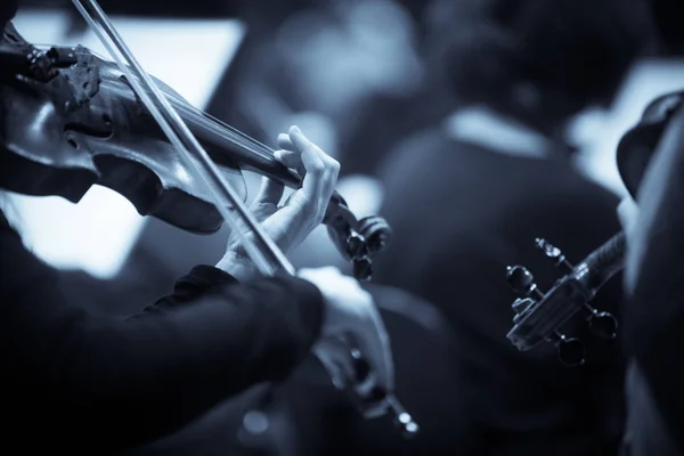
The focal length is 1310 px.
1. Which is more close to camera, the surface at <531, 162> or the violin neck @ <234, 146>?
The violin neck @ <234, 146>.
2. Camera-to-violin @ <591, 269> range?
1.19m.
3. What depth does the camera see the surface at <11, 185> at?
1.02m.
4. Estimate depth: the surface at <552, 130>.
1.58m.
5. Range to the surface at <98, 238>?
1.31m.
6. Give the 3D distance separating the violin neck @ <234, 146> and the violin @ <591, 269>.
0.34m.
